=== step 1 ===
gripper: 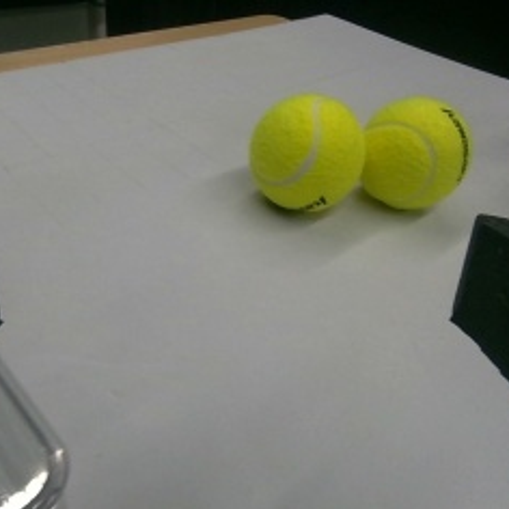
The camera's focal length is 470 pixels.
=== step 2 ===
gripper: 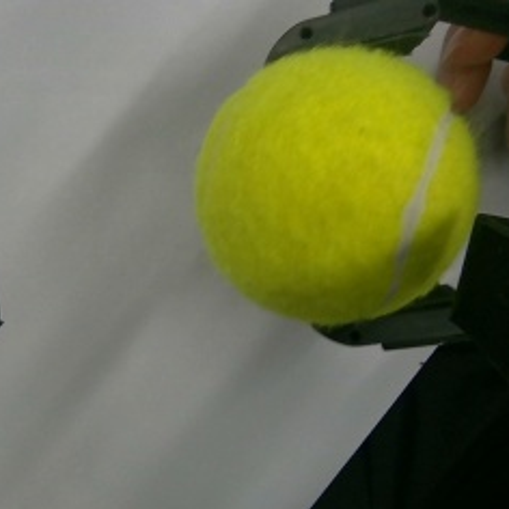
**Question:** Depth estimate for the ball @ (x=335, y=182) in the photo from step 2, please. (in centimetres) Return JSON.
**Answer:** {"answer_cm": 9.4}

